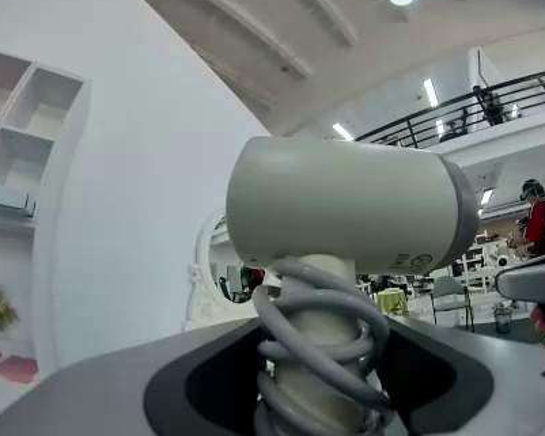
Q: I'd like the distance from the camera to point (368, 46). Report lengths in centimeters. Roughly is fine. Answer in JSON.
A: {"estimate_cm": 340}
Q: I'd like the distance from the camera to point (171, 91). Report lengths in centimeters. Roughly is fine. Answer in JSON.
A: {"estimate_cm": 113}
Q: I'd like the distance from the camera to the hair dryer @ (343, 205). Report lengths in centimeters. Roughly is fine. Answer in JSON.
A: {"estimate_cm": 9}
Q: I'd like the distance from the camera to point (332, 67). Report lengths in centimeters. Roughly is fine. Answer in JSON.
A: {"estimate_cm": 406}
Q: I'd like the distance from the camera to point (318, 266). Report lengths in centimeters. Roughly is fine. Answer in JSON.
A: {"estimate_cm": 10}
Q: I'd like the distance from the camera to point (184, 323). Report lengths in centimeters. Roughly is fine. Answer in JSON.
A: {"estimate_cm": 93}
